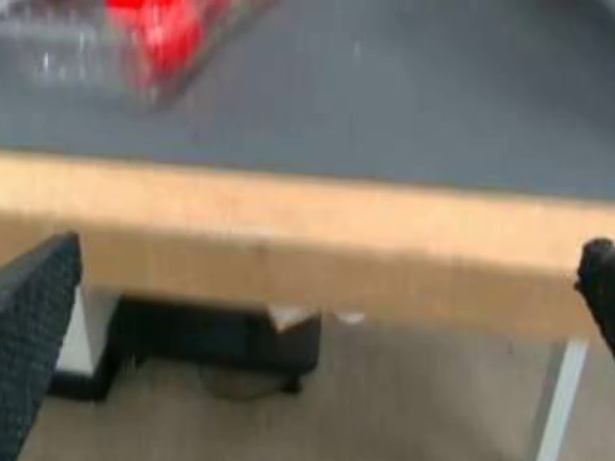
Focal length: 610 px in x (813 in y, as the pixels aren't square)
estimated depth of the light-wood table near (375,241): 19.8 centimetres.
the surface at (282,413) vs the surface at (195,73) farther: The surface at (282,413).
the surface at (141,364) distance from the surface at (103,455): 19.3 centimetres.
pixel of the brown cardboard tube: Not in frame.
